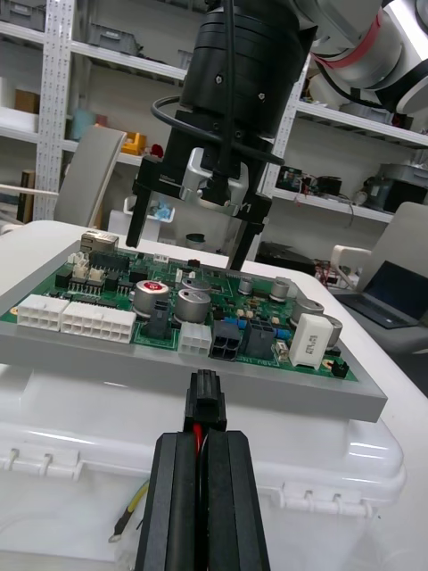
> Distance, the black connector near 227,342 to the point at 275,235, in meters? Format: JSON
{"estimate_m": 3.02}
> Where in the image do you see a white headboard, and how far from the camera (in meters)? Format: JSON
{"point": null, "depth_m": null}
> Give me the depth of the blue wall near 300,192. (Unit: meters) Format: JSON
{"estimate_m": null}
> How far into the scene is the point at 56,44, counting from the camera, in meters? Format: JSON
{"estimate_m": 2.15}
